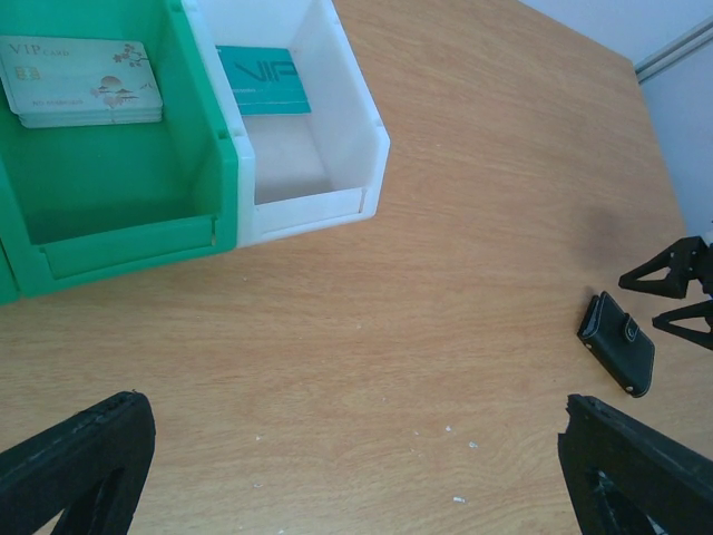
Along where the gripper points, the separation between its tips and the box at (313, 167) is 30.2 centimetres.
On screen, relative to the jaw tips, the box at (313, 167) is higher.
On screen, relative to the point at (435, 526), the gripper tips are higher.
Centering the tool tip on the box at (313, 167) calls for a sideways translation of 3.9 centimetres to the left.
